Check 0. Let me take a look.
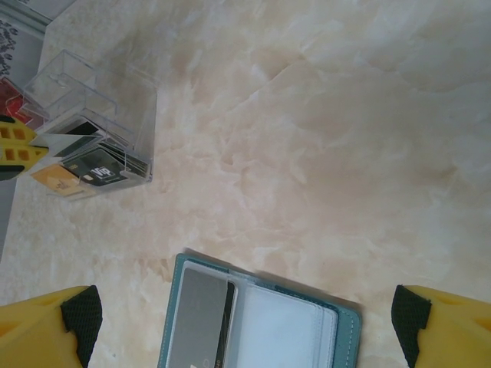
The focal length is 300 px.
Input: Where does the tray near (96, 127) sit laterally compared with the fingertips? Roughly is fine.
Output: From here, 6 inches left.
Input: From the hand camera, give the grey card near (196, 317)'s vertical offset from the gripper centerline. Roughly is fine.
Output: Offset is 5 inches down.
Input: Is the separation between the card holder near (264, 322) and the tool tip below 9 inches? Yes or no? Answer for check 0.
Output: Yes
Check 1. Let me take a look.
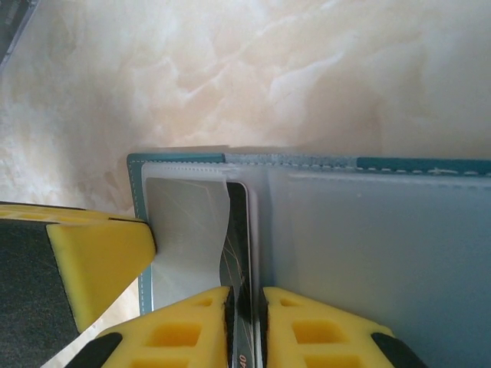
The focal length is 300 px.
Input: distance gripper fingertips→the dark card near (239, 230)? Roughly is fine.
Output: Roughly 1 inch.
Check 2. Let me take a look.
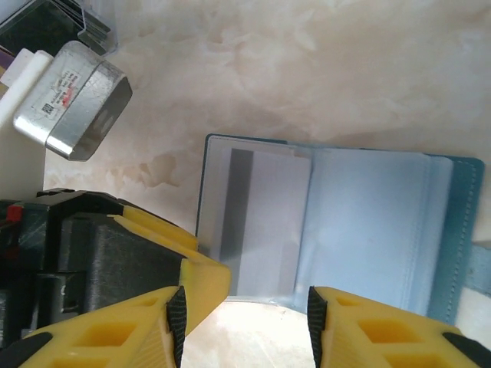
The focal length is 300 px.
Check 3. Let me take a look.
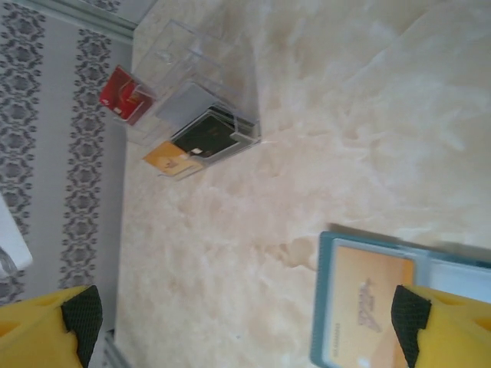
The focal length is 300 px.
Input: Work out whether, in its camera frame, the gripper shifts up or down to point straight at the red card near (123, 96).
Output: The answer is up.
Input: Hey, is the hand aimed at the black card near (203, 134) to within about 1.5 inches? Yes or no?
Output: No
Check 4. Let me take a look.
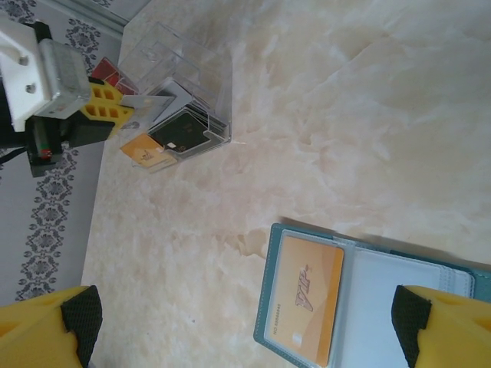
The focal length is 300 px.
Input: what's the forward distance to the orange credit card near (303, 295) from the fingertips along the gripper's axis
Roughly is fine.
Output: That'd be 4 inches.
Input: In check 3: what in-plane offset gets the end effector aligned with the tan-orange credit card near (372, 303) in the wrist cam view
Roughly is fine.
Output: Approximately 3 inches right and 3 inches down.
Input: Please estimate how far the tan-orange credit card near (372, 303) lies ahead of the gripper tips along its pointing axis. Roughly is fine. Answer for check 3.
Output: 3 inches.
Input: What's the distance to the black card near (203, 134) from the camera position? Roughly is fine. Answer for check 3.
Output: I'd estimate 13 inches.
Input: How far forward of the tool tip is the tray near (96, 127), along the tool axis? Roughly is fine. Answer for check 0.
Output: Around 8 inches forward.
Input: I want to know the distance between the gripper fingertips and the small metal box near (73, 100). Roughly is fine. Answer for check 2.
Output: It's 4 inches.
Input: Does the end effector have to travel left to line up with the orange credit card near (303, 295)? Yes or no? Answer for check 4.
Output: No
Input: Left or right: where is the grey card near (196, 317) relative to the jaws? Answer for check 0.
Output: Hmm, left.
